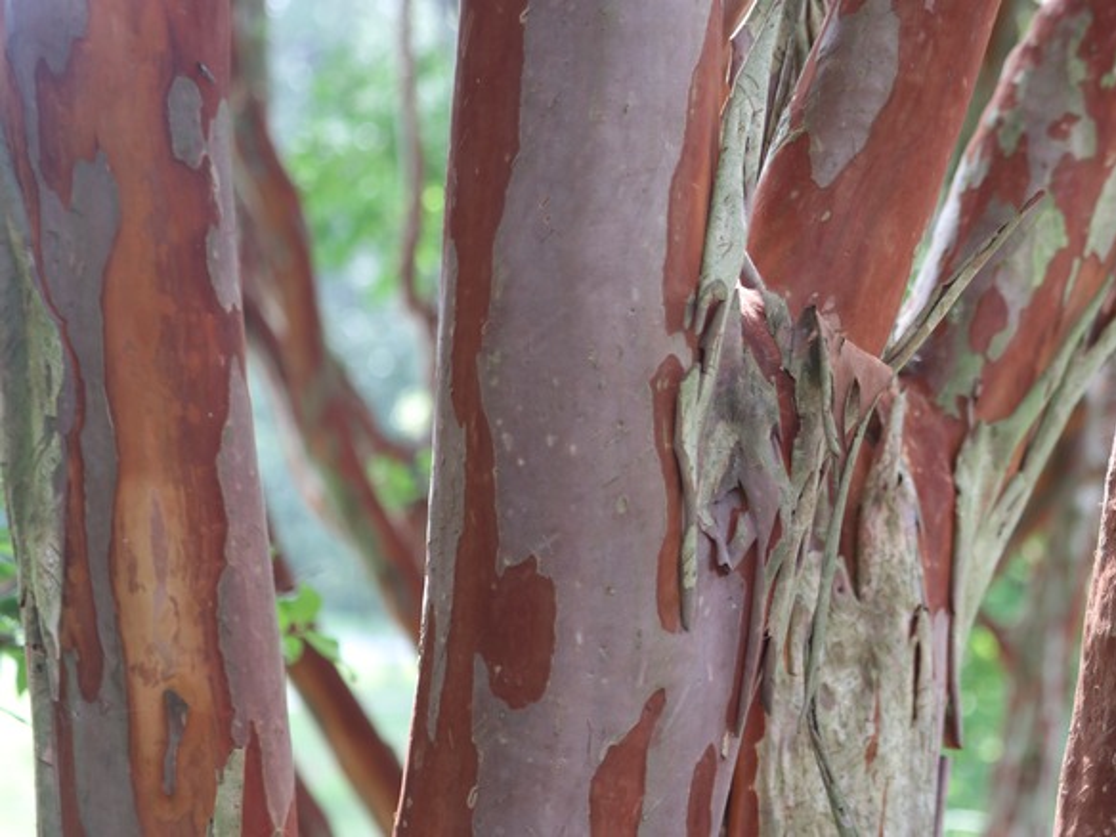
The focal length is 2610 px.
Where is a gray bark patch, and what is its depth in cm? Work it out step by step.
Pixel: (186, 121)
Edges: (180, 77), (192, 167)
Apparent span = √((192 - 180)² + (167 - 77)²) = 91 px
Real span ≈ 4.6 cm
Distance = focal length · real span / apparent span = 2610 · 4.6 / 91 = 131.9 cm
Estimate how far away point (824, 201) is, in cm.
143.0
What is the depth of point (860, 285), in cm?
142.3
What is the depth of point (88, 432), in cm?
130.6
